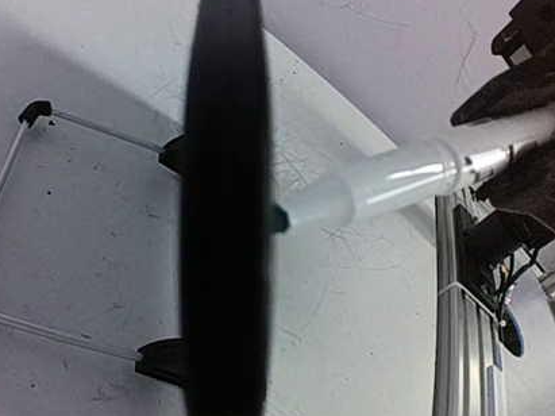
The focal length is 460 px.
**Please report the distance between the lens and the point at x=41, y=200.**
Around 244 mm.

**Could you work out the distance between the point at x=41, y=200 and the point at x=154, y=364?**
Around 116 mm.

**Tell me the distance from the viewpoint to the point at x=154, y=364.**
Around 216 mm.

